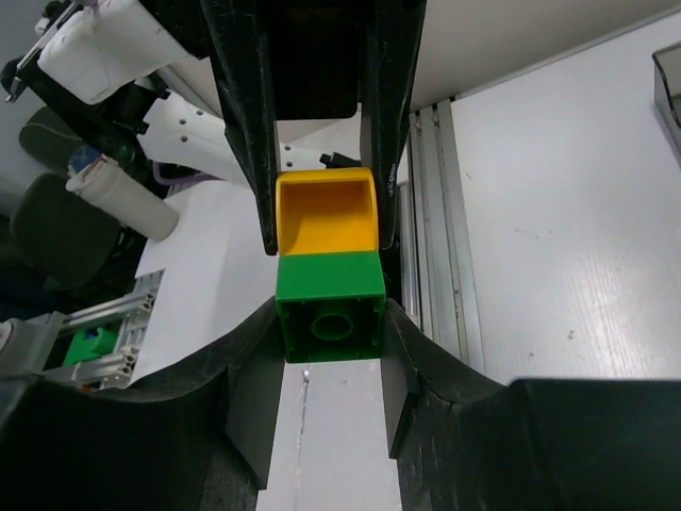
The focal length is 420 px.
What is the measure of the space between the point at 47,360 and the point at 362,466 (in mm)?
731

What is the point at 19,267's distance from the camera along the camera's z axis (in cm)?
259.3

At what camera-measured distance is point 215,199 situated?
0.838 meters

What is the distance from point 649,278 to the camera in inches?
14.96

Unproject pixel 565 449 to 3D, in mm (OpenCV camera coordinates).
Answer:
(16, 14, 30)

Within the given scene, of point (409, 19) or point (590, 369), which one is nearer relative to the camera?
point (409, 19)

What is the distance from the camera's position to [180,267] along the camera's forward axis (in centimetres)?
77.9

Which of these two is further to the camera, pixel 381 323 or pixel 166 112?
pixel 166 112

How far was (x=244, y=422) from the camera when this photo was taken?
8.6cm

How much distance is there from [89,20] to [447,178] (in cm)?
42.4

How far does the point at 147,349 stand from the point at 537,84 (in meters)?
0.734

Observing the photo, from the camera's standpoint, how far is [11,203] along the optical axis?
2418 mm

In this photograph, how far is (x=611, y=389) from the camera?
0.033 metres

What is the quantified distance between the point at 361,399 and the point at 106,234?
1.910 meters

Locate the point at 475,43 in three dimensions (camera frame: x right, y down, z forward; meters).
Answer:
(0.185, -0.308, 0.611)

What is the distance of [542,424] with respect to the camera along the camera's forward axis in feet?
0.103

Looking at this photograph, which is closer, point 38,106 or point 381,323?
point 381,323

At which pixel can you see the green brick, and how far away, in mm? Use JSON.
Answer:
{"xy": [330, 302], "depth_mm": 128}
